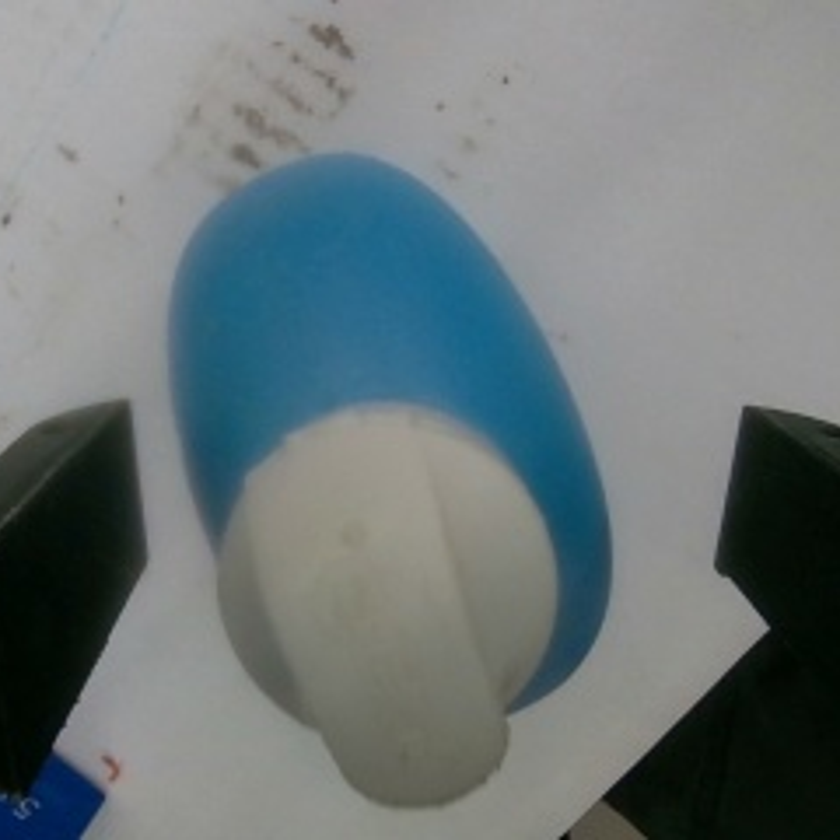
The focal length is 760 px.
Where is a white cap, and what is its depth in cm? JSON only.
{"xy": [386, 526], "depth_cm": 6.4}
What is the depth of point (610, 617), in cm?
26.4
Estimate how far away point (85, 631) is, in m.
0.09
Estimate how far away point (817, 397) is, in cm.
24.5
